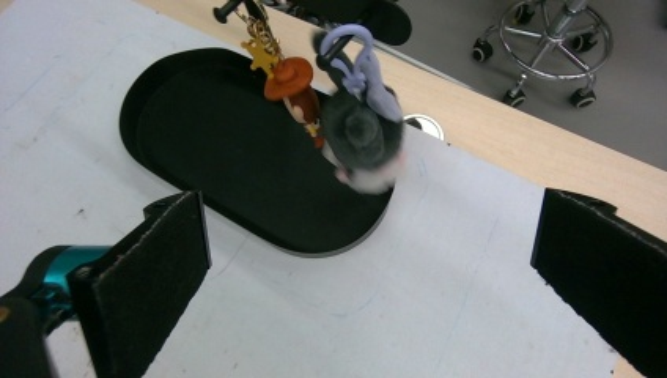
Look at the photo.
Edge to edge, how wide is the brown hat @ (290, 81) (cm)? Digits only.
2.6
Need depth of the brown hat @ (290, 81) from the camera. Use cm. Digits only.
25.5
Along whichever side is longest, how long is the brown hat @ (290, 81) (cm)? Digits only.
3.8
